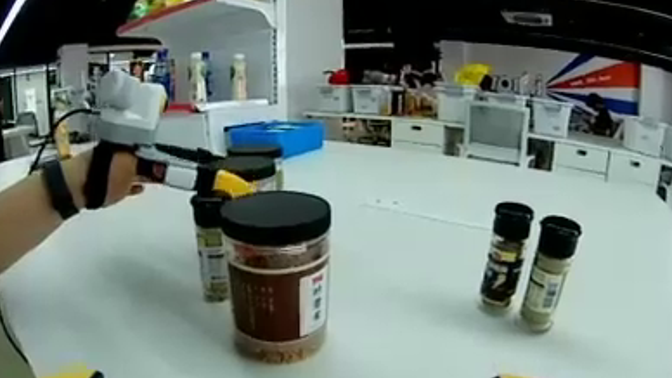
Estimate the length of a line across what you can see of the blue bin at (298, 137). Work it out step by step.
Physical size ≈ 30.9 cm
Edge pixels: (229, 139), (323, 139)
Size in pixels = 323 - 229 = 94 px
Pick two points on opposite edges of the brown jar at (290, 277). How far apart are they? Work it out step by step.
Physical size ≈ 7.2 cm
Edge pixels: (229, 277), (326, 277)
Size in pixels = 326 - 229 = 97 px
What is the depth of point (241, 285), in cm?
26.2
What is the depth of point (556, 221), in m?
0.269
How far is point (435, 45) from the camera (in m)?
6.181
